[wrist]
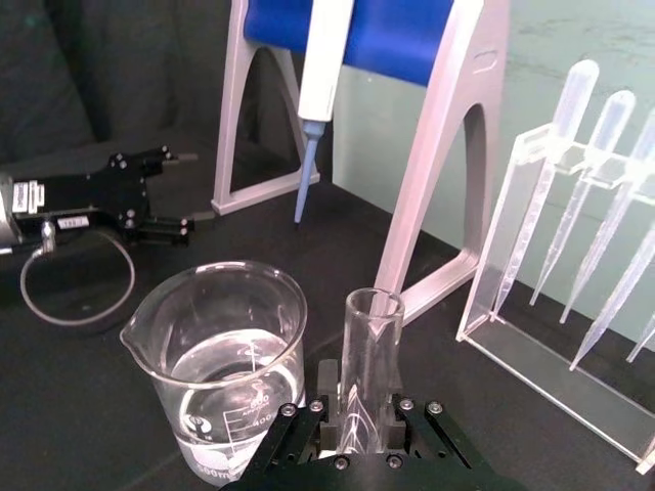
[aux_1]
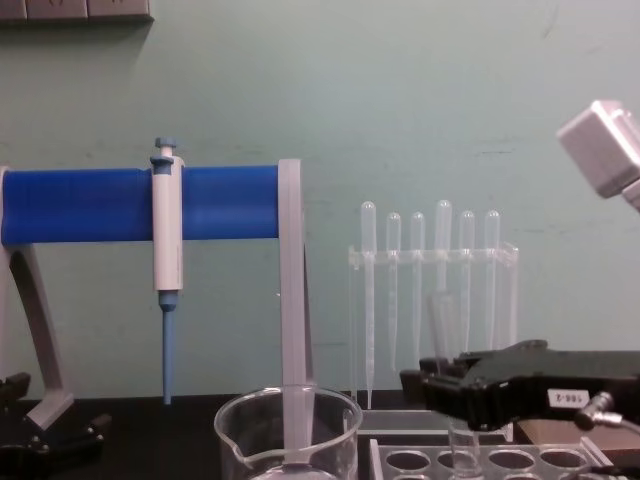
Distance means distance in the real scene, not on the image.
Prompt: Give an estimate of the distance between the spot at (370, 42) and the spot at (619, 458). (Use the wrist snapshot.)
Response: Roughly 35.0cm

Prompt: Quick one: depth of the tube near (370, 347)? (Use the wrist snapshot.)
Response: Roughly 12.8cm

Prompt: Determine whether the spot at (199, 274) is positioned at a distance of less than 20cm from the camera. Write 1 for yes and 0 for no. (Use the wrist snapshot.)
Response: 0

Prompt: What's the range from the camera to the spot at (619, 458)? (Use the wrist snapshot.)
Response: Roughly 27.8cm

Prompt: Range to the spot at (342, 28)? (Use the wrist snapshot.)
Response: Roughly 30.6cm

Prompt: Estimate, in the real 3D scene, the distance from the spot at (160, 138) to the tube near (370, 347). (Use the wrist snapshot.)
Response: Roughly 71.7cm

